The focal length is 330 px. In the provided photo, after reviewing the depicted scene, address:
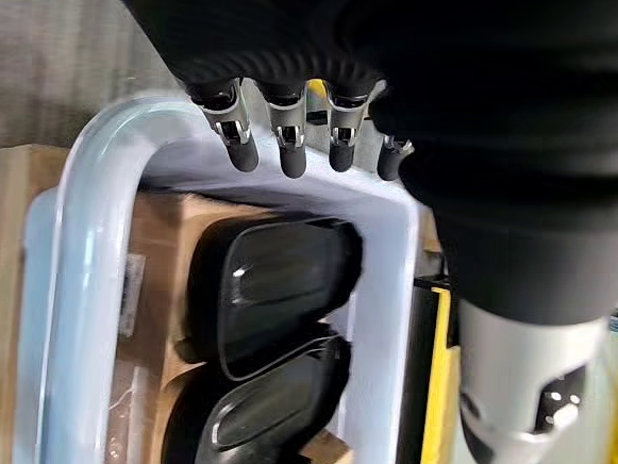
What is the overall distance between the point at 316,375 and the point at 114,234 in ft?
1.032

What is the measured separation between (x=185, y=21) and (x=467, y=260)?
74 mm

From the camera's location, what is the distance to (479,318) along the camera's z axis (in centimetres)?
6.9

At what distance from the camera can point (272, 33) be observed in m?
0.068

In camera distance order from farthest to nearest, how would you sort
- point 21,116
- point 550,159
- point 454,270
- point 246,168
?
point 21,116 → point 246,168 → point 454,270 → point 550,159

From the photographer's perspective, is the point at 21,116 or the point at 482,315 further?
the point at 21,116

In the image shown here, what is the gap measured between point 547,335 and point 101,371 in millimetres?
210

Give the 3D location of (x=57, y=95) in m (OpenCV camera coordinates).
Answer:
(-0.492, -0.268, 0.666)

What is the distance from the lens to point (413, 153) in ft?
0.222

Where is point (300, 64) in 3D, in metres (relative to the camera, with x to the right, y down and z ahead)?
(-0.002, -0.038, 0.077)

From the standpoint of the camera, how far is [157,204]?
0.890 ft

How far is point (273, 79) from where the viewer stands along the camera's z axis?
8.7cm

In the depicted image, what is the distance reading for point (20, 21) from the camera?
0.615m

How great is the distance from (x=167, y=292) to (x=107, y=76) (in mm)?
669

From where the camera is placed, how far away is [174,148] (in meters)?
0.213

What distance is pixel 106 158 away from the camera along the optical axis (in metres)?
0.179

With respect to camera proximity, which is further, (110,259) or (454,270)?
(110,259)

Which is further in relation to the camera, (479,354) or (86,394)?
(86,394)

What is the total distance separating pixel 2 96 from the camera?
607 mm

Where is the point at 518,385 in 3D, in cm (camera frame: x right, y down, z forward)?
(4.3, 3.2, 6.8)

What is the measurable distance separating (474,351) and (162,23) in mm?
97

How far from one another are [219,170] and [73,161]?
11.3cm

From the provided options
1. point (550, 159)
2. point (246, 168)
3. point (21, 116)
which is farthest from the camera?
point (21, 116)
